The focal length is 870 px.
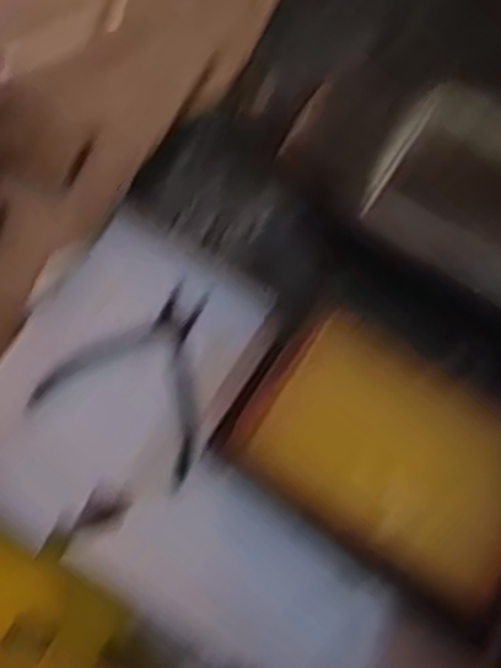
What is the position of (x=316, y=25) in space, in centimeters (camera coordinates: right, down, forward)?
(5.4, -26.7, 77.8)

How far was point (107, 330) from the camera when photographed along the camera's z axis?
64.4 cm

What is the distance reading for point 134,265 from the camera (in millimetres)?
665

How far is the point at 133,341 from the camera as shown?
0.65m

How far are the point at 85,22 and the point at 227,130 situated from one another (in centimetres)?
17.0

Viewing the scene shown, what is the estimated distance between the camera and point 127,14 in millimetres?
776

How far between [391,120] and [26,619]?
448 mm

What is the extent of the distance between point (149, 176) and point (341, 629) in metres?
0.37

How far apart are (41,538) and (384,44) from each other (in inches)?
20.04

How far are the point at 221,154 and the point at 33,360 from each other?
0.754ft

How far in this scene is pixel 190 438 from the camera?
2.066ft

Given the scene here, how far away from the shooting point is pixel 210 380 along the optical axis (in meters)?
0.65

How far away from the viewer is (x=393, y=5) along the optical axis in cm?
80.9

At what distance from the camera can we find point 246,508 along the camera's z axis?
24.87 inches

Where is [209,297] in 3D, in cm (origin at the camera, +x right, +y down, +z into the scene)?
(-3.4, -2.8, 67.4)

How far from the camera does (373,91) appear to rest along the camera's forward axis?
0.76m

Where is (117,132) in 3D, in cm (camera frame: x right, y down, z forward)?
(-11.2, -16.7, 72.2)
